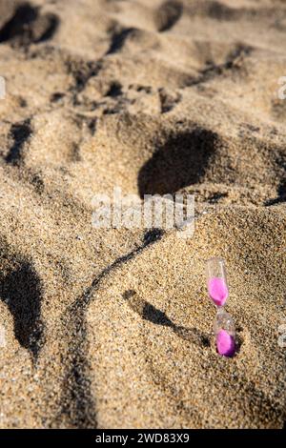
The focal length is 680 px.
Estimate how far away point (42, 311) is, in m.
0.52
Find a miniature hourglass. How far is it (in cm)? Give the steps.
Position in the image: (219, 301)
Edges: (214, 257), (228, 356)
Size in the image = sqrt((228 - 214)^2 + (356 - 257)^2) = 100 px
Physical size ≈ 7.6 cm
Distance from the camera = focal length * physical size / size in the image = 680 * 7.6 / 100 = 51.7 cm
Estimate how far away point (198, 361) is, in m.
0.50
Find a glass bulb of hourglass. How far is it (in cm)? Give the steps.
Position in the image: (224, 334)
Edges: (221, 308), (228, 356)
Size in the image = sqrt((228 - 221)^2 + (356 - 308)^2) = 49 px
Physical size ≈ 3.7 cm
Distance from the camera = focal length * physical size / size in the image = 680 * 3.7 / 49 = 51.3 cm
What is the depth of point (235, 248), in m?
0.59
